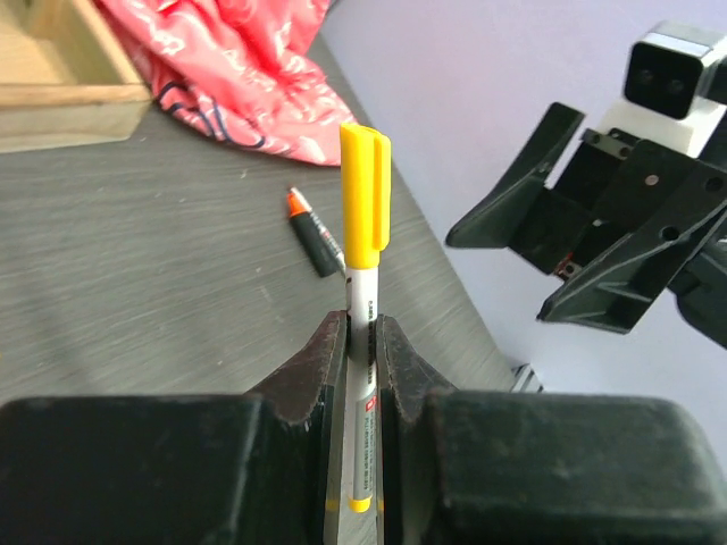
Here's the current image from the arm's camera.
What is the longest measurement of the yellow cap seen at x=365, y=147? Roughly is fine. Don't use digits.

Forty millimetres.

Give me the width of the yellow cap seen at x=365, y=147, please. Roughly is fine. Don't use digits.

Thirteen millimetres.

